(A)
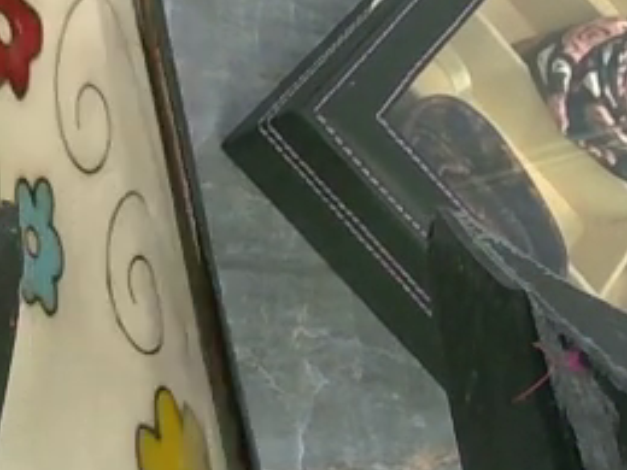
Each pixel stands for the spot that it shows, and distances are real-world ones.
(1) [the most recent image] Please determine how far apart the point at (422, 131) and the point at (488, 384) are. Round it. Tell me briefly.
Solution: Estimated: 11 in.
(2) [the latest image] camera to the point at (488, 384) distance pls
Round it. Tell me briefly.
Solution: Around 5 in.
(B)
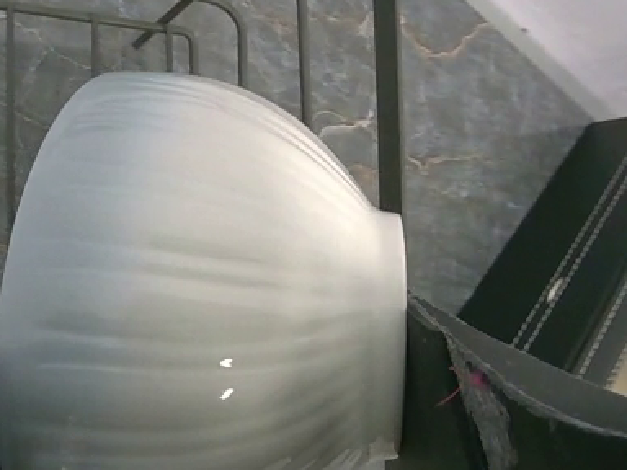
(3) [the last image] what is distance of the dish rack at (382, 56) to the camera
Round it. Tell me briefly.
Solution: Close to 8 in.
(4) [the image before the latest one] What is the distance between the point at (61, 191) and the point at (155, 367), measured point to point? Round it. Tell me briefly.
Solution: Best guess: 2 in.
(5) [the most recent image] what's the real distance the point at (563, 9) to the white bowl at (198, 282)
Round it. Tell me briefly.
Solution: I get 16 in.
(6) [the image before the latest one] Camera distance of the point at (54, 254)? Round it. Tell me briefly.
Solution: 9 in, roughly.
